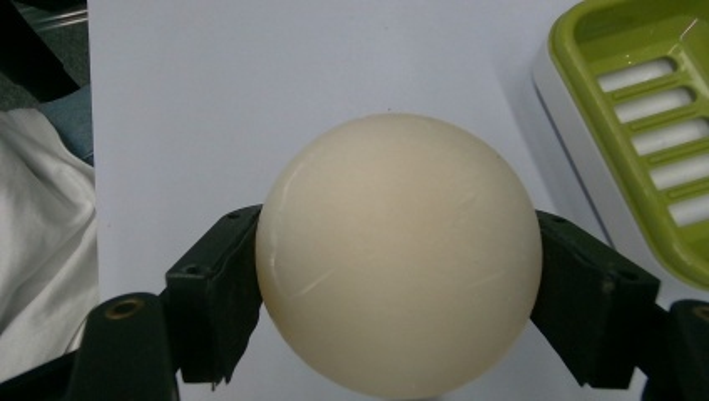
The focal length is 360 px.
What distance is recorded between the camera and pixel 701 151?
0.553 feet

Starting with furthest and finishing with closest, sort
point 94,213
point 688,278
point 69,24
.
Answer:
1. point 69,24
2. point 94,213
3. point 688,278

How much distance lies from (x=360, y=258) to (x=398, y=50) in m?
0.166

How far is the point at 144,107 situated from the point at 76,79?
3.464 feet

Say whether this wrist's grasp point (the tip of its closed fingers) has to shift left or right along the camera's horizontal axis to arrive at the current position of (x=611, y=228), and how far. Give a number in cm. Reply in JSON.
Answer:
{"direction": "right", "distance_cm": 10.3}

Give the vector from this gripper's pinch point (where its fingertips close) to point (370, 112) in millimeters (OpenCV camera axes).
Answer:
(0, -55, 80)

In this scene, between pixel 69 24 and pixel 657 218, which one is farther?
pixel 69 24

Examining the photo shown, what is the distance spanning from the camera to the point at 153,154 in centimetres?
19.4

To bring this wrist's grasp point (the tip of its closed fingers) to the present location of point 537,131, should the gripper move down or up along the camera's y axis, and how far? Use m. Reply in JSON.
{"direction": "up", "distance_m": 0.044}

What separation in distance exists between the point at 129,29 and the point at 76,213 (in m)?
0.150

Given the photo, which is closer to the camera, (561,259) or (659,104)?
(561,259)

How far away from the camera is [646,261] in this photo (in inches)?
5.64

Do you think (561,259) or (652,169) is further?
(652,169)

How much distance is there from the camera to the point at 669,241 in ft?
0.428

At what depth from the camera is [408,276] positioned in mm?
66

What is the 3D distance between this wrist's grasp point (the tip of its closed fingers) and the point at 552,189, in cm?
10.7

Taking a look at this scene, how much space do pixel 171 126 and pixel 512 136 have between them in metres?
0.181

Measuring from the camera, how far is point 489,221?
0.221 feet

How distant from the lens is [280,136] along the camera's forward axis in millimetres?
192

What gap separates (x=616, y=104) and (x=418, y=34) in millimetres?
106

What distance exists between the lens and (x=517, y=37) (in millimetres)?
199

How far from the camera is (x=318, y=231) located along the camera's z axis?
2.75 inches

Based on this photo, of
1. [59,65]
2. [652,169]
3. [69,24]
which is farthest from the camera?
[69,24]

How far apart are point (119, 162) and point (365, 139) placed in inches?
6.82

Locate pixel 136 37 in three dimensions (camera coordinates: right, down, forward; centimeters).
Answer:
(-13.1, -9.9, 21.7)

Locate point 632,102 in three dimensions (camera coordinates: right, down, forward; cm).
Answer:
(13.7, -4.8, 17.6)

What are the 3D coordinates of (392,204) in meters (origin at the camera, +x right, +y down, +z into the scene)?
(0.007, 0.001, 0.068)
